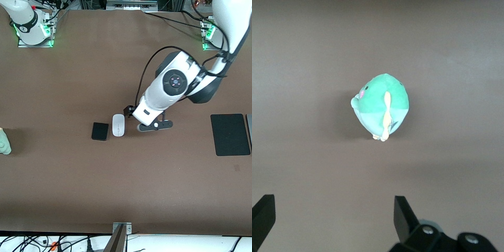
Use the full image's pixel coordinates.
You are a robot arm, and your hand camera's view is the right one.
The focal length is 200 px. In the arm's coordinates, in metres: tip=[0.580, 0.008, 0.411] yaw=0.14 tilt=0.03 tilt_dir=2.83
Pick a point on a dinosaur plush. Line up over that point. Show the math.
Dinosaur plush: pixel (381, 106)
Where the gripper would land: (349, 133)
Offset right in the picture ≈ 0.067 m
Offset up in the picture ≈ 0.073 m
Picture right, in the arm's axes = (cos(yaw), sin(yaw)) = (cos(0.14), sin(0.14)) = (0.990, 0.140)
Picture up, in the arm's axes = (-sin(yaw), cos(yaw)) = (-0.140, 0.990)
Move = offset right × picture right + offset up × picture up = 0.067 × (0.990, 0.140) + 0.073 × (-0.140, 0.990) = (0.056, 0.082) m
New position = tip + move = (0.580, 0.008) + (0.056, 0.082) = (0.636, 0.090) m
Length of the move = √(0.056² + 0.082²) = 0.099 m
Lined up already (within 0.02 m)? 0.099 ≥ 0.02, so no
